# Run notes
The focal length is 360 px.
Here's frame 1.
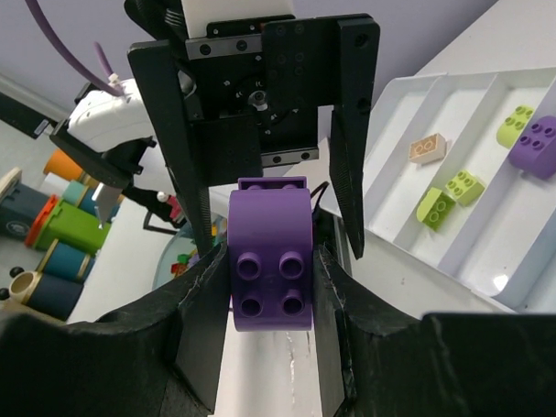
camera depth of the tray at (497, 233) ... 393 millimetres
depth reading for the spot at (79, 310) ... 2242 millimetres
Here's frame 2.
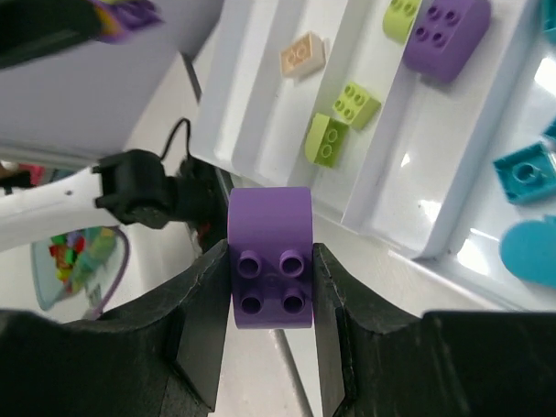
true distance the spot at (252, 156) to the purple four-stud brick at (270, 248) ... 331 millimetres
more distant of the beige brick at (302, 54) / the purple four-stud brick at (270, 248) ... the beige brick
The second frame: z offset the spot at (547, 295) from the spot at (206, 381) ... 134 millimetres
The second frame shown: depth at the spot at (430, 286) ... 292 millimetres
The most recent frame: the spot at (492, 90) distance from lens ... 243 millimetres
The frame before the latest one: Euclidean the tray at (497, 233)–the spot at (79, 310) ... 2439 millimetres
